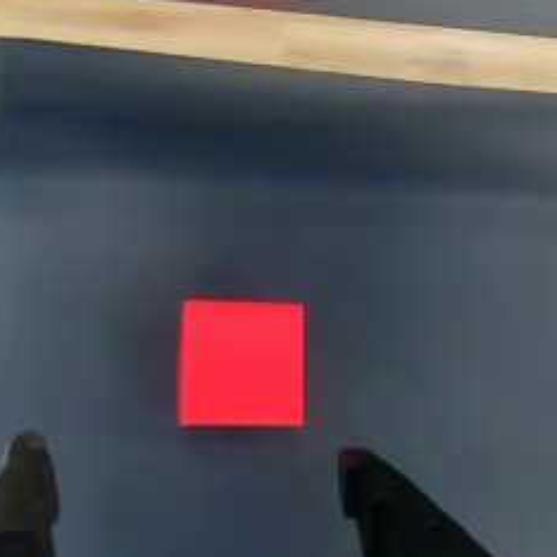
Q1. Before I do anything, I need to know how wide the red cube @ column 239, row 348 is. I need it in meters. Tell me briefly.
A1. To fit around the red cube @ column 239, row 348, the fingers should spread 0.030 m.

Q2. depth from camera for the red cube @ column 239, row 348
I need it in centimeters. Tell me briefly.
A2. The camera sees the red cube @ column 239, row 348 at a depth of 14.3 cm.

